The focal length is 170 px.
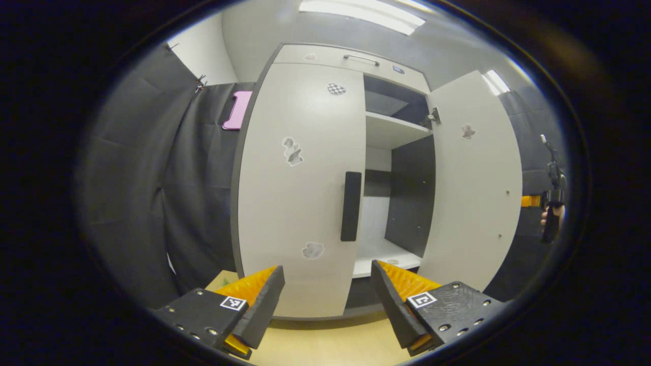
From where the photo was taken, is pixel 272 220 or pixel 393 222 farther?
pixel 393 222

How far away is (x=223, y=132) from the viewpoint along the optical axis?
0.764 meters

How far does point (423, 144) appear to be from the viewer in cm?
45.4

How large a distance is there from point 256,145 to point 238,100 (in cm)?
83.0

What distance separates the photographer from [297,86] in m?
0.323

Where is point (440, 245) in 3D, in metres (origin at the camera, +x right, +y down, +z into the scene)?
(0.321, 0.188, 0.334)

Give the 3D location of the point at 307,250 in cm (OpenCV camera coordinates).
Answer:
(-3.4, 15.6, 31.7)

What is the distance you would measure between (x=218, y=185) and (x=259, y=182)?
0.616 m

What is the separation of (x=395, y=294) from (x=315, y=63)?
1.769ft

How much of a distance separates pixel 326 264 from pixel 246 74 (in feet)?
9.880

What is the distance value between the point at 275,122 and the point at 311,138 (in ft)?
0.293

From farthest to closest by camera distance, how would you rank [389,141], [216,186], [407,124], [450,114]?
1. [216,186]
2. [389,141]
3. [407,124]
4. [450,114]

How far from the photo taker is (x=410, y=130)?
428 millimetres

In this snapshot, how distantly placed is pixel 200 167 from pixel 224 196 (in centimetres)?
24.4

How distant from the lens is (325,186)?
327 millimetres

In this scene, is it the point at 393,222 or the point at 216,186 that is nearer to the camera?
the point at 393,222

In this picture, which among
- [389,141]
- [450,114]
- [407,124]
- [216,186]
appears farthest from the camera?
[216,186]

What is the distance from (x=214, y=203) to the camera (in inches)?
28.65

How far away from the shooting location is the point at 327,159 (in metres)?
0.330

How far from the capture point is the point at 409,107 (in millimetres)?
496

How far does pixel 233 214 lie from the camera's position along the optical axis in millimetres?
296

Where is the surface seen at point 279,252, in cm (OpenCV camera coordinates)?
(-9.3, 16.1, 30.7)
